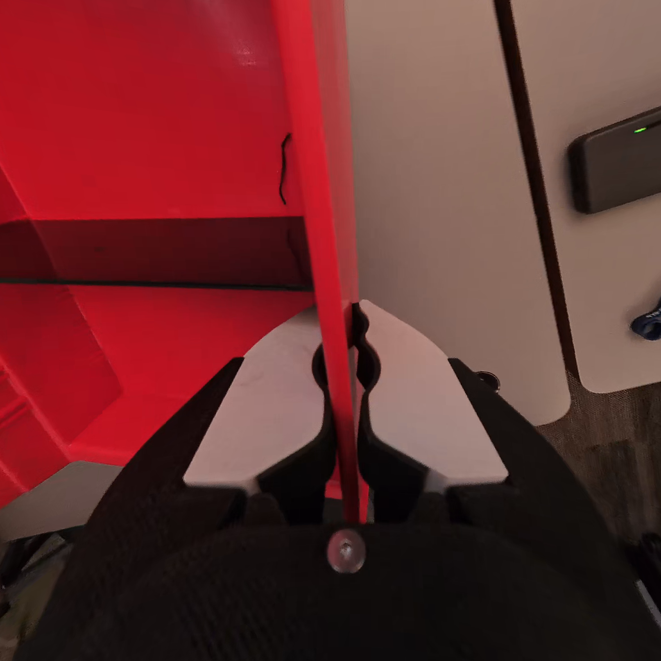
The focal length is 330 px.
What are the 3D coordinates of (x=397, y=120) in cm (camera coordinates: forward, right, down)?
(23.6, 5.1, -15.7)

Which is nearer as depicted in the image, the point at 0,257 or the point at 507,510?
the point at 507,510

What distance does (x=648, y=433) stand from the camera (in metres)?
1.064

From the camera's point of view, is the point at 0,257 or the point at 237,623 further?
the point at 0,257

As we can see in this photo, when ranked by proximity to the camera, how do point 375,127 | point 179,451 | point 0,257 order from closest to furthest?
1. point 179,451
2. point 0,257
3. point 375,127

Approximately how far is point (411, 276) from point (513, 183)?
0.104 meters

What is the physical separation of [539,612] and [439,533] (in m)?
0.015

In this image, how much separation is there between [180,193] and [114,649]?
16.6cm

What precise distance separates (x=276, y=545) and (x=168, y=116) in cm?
16.9

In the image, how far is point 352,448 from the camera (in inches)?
3.89

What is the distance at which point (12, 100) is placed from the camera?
157 mm

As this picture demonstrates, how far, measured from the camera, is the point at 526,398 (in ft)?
1.025

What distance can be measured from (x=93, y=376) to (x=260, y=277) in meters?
0.179

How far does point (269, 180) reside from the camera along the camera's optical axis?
0.492 ft

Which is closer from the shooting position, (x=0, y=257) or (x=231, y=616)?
(x=231, y=616)

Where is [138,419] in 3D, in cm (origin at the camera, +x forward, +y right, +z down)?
(22.9, -12.5, 5.7)

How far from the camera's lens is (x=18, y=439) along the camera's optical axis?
0.201m

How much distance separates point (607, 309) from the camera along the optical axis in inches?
11.49

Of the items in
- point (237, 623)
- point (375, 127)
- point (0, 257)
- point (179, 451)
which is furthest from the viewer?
point (375, 127)

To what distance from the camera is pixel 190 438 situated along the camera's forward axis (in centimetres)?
7.6

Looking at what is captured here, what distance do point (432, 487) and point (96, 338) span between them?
0.780 feet

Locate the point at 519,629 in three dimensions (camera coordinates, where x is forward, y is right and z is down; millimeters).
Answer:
(42, 25, 38)

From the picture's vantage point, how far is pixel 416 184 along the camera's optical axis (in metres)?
0.252
